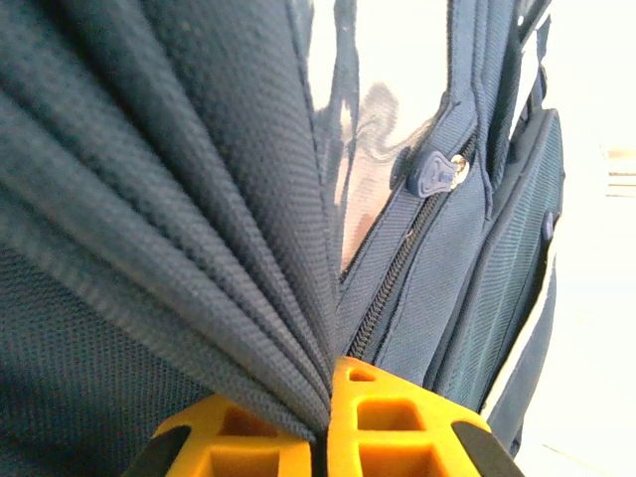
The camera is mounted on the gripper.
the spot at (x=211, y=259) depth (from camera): 2.0 inches
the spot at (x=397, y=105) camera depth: 4.7 inches
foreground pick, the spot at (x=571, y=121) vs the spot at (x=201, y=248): the spot at (x=201, y=248)
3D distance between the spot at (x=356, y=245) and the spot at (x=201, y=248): 2.9 inches
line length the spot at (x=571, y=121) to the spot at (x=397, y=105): 19.3 inches
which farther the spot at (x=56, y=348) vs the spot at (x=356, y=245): the spot at (x=356, y=245)
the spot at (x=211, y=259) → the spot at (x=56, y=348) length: 1.7 inches
